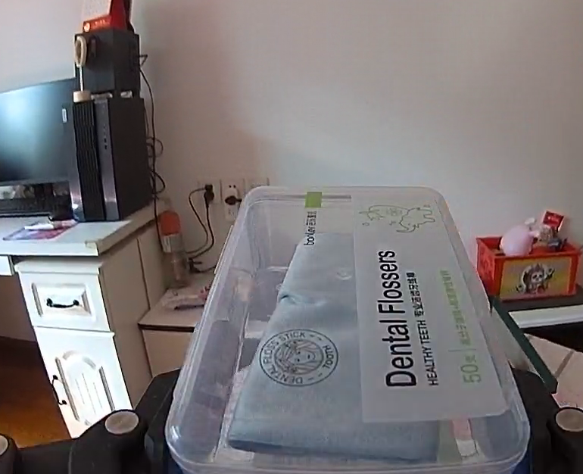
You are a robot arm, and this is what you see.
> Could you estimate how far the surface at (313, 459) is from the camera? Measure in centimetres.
6 cm
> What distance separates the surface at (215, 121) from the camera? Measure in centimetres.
156 cm
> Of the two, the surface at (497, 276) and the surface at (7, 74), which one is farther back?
The surface at (7, 74)
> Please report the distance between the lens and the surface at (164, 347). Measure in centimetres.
136 cm
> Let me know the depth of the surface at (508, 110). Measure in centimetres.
145 cm
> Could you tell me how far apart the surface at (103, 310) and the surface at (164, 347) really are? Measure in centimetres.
26 cm
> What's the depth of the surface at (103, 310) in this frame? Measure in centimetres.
117 cm
